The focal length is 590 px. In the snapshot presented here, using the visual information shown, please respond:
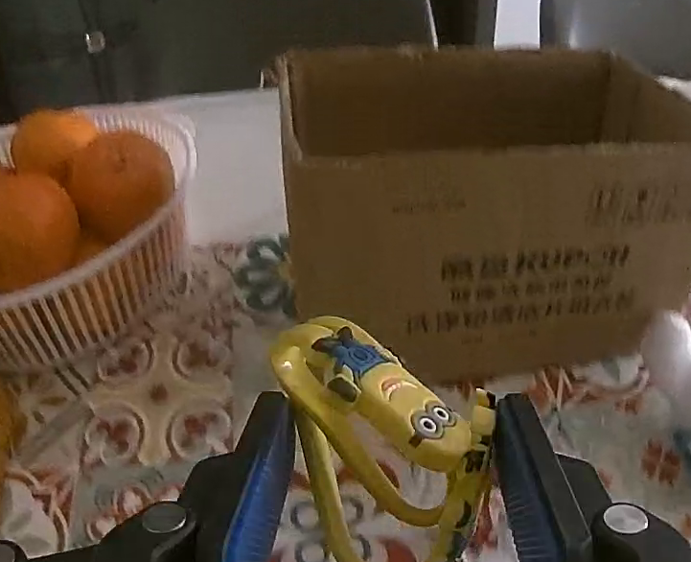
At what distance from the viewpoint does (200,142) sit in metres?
0.58

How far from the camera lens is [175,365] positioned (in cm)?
35.8

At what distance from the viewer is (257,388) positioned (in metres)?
0.34

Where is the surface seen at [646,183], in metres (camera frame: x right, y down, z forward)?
(0.144, -0.046, 0.254)

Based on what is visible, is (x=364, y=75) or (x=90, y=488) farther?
(x=364, y=75)

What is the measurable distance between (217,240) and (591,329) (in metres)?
0.28

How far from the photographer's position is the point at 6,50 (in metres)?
1.41

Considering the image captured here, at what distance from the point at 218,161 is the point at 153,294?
20.3cm

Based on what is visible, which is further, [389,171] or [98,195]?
[98,195]

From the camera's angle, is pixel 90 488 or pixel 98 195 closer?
pixel 90 488

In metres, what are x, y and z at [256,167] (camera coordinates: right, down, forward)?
(-0.083, -0.104, 0.534)

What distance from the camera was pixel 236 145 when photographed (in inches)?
22.46

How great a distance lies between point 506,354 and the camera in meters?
0.33

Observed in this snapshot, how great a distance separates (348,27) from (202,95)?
193mm

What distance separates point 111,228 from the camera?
0.34 meters

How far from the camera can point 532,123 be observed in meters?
0.39

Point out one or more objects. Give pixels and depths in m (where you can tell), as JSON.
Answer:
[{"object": "open cardboard box", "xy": [496, 222], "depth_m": 0.261}, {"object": "yellow rubber minion toy", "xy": [391, 433]}]

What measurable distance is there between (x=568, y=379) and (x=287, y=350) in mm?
271
